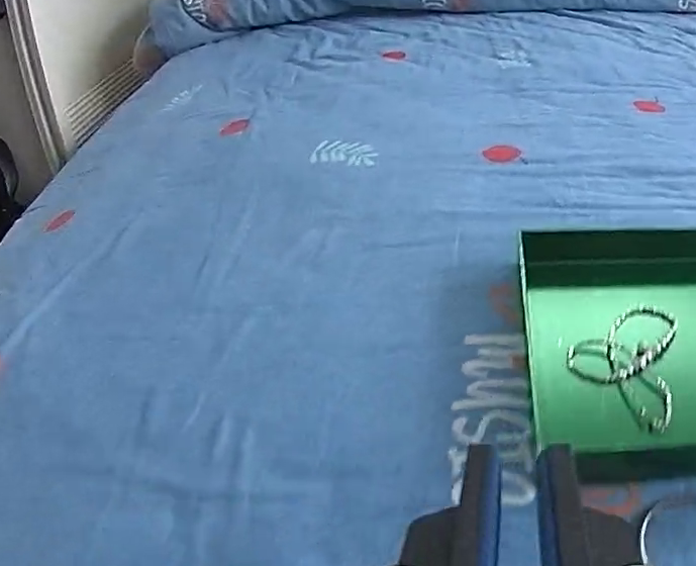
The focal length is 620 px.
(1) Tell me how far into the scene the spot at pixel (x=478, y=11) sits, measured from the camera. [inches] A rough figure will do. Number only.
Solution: 46
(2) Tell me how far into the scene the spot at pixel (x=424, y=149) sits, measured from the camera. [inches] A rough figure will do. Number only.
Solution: 27
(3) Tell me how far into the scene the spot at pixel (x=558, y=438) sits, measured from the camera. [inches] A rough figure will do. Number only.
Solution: 14
